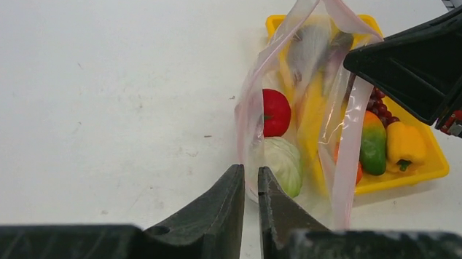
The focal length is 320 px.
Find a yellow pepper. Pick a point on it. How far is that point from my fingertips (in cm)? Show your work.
Where the fingertips would meet: pixel (251, 171), depth: about 14.9 cm
Yellow pepper: pixel (406, 148), depth: about 53.0 cm
Ahead = object depth - fingertip depth = 53.0 - 14.9 = 38.1 cm
Right of the fingertips: about 24.9 cm
Down from the fingertips: about 0.4 cm
Total distance = sqrt(ahead^2 + right^2 + down^2) = sqrt(38.1^2 + 24.9^2 + 0.4^2) = 45.5 cm
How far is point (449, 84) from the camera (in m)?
0.198
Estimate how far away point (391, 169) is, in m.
0.563
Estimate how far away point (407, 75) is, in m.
0.213
